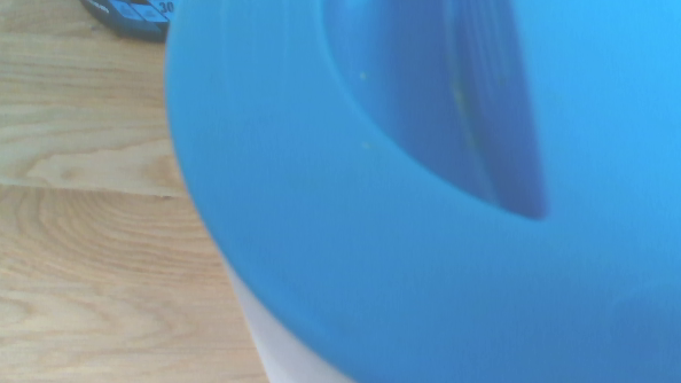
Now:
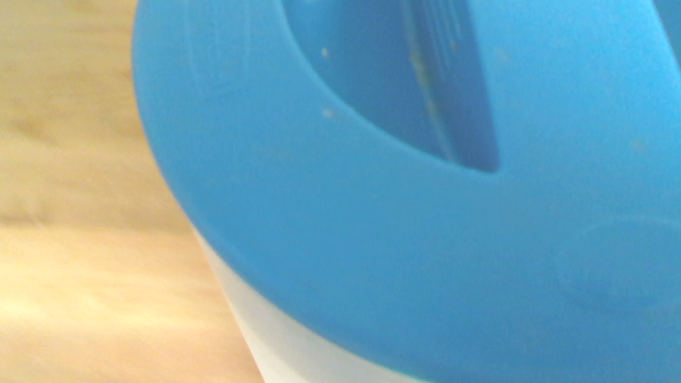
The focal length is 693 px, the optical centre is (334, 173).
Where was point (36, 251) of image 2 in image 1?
out of view
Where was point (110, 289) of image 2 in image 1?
out of view
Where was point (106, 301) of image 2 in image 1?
out of view
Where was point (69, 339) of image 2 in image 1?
out of view
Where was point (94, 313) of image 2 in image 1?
out of view
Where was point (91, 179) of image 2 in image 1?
out of view
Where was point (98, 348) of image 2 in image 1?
out of view
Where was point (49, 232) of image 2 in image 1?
out of view
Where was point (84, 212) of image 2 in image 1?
out of view
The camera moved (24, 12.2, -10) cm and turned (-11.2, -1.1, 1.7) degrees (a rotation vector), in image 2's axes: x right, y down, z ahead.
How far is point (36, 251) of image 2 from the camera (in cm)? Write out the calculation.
Same point in image 1: out of view, so can't triangulate
Estimated depth ≈ 36.1 cm
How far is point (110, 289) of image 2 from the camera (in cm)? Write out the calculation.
Same point in image 1: out of view, so can't triangulate
Estimated depth ≈ 35.5 cm
